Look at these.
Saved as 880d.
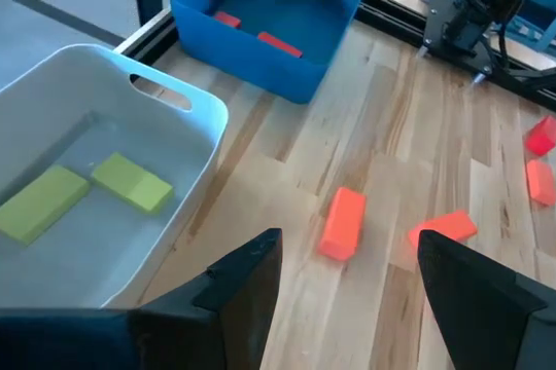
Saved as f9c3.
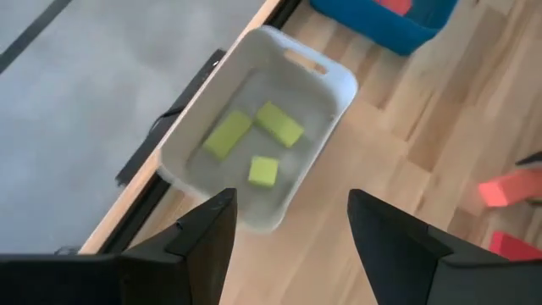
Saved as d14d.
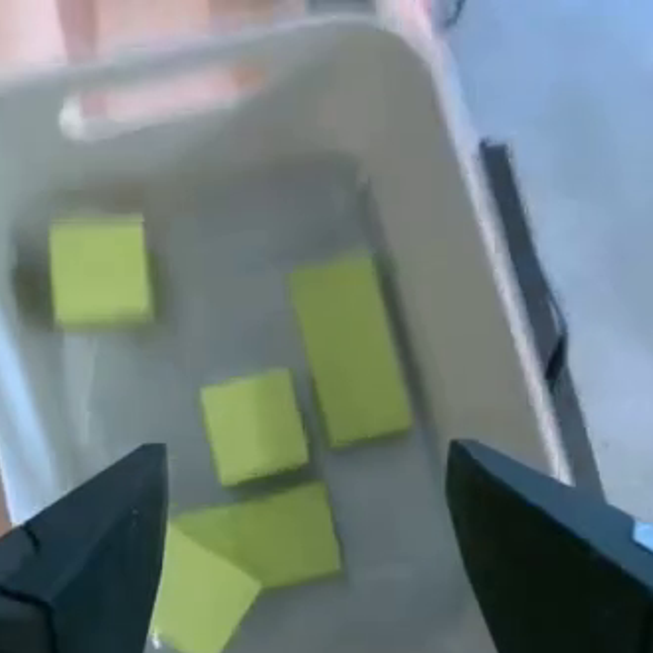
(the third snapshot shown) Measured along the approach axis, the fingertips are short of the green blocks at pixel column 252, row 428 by nine centimetres.
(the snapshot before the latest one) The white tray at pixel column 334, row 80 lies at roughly thirty-one centimetres from the camera.
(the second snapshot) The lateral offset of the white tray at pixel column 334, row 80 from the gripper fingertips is six centimetres right.
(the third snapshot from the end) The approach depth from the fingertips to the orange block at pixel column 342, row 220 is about eighteen centimetres.
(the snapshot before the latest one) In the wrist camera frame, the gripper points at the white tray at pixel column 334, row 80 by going up.
